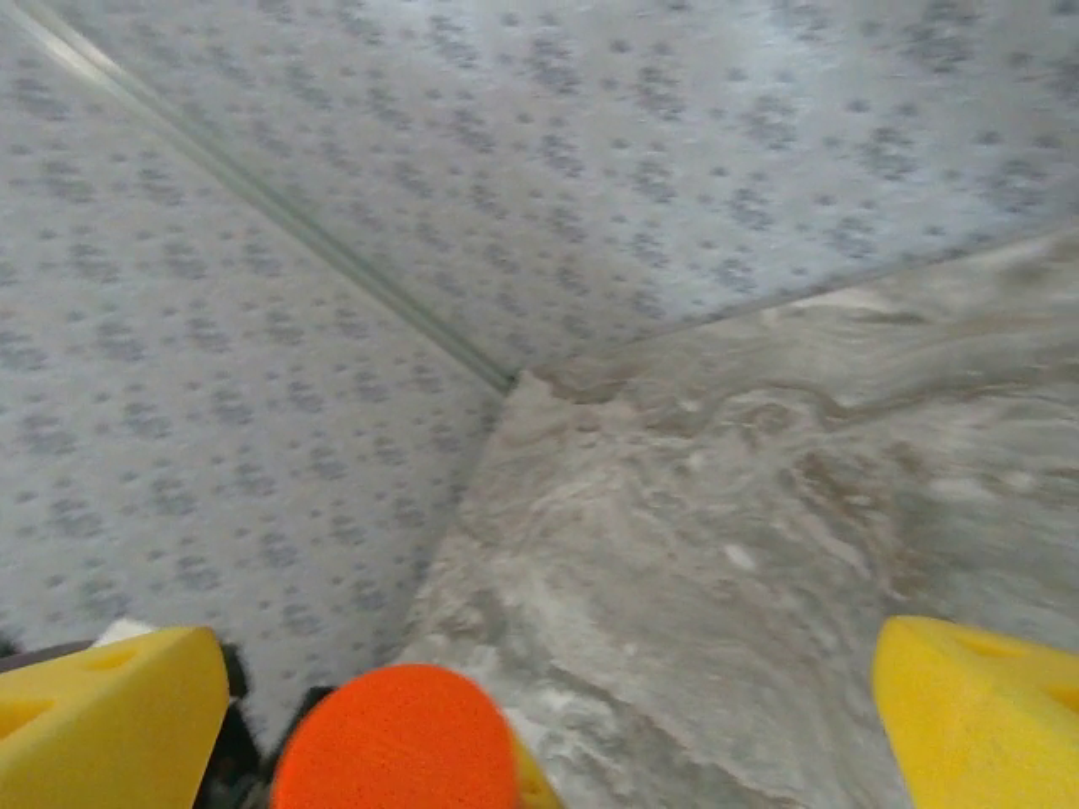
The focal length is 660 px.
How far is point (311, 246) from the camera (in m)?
0.836
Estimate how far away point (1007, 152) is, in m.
0.443
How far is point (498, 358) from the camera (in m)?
0.968
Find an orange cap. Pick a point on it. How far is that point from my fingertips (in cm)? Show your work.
Where the fingertips would meet: pixel (549, 654), depth ≈ 9.3 cm
Orange cap: pixel (410, 737), depth ≈ 14.8 cm
Ahead = object depth − fingertip depth = 14.8 − 9.3 = 5.5 cm
Right of the fingertips ≈ -3.1 cm
Down from the fingertips ≈ 4.0 cm
Straight-line distance = √(ahead² + right² + down²) = √(5.5² + (-3.1)² + 4.0²) = 7.5 cm
